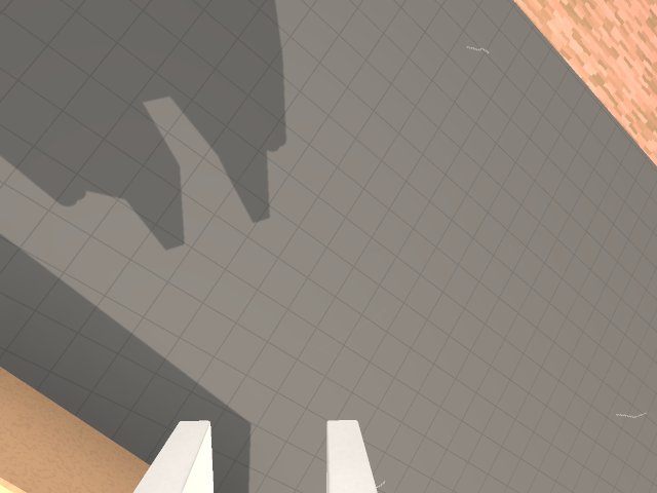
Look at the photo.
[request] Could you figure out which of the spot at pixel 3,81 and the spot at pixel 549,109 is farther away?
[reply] The spot at pixel 549,109
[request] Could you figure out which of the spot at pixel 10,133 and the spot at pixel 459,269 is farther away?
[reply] The spot at pixel 459,269
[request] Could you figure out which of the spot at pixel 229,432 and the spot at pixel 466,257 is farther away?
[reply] The spot at pixel 466,257
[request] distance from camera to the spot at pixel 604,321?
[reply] About 0.237 metres
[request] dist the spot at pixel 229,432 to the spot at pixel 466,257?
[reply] About 0.120 metres
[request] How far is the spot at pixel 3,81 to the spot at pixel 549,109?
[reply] About 0.215 metres
